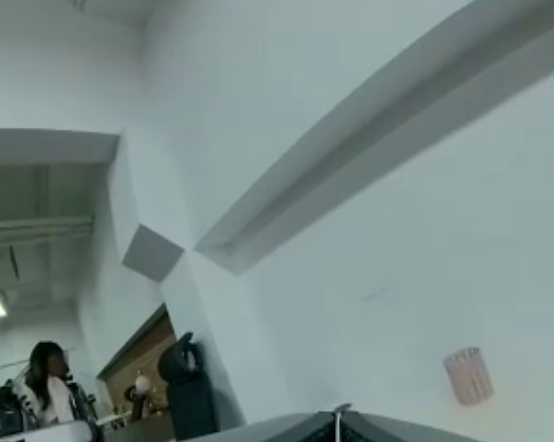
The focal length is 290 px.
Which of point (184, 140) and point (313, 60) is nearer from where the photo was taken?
point (313, 60)

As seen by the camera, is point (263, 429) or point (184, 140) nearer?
point (263, 429)

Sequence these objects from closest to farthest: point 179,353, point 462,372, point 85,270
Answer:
point 462,372, point 179,353, point 85,270

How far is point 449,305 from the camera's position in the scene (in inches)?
23.07

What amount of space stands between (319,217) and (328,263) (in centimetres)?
14.7

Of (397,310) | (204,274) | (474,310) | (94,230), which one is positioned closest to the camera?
(474,310)

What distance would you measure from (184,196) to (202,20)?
0.766m

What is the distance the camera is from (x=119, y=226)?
1382 millimetres

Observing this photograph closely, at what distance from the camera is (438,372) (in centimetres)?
59.3

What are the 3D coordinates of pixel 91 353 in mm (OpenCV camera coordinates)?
(-3538, 2249, 4764)

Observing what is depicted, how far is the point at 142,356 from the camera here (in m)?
2.596

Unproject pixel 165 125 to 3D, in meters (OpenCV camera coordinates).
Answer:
(-0.537, -0.462, 1.407)

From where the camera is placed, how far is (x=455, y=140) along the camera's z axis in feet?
1.939

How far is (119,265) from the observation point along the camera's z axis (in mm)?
2410

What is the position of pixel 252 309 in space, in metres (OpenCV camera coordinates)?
(-0.111, 0.361, 1.179)

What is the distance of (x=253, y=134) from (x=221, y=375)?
2.805 ft

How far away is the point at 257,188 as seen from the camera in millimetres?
915

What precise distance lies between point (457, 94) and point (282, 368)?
1078 millimetres

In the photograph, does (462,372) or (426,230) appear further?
(426,230)

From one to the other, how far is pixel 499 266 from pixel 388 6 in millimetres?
622

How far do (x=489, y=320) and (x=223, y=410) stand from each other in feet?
3.351

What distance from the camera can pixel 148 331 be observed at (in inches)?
90.74

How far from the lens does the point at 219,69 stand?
1046 millimetres
